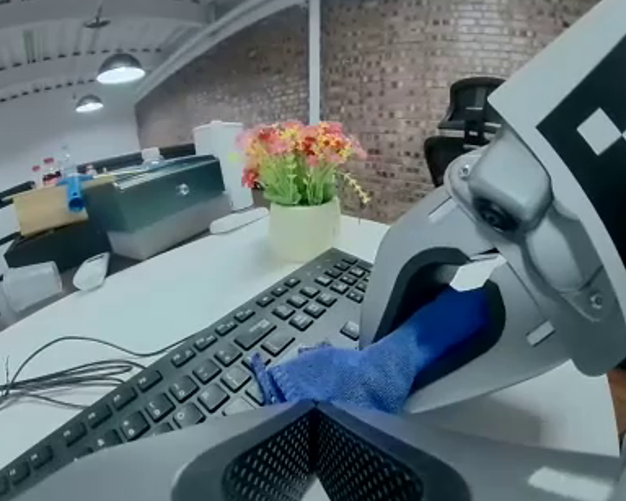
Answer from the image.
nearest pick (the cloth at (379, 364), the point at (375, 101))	The cloth at (379, 364).
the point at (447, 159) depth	0.87 m.
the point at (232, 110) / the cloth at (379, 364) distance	3.56 m.
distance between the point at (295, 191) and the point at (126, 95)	6.51 m.
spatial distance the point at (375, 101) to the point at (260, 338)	2.24 m.
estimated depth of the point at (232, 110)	2.94 m.
